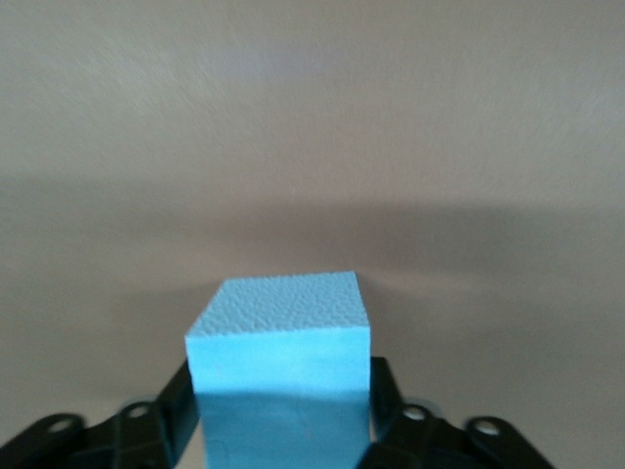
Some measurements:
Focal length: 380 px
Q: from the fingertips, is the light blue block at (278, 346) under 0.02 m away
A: No
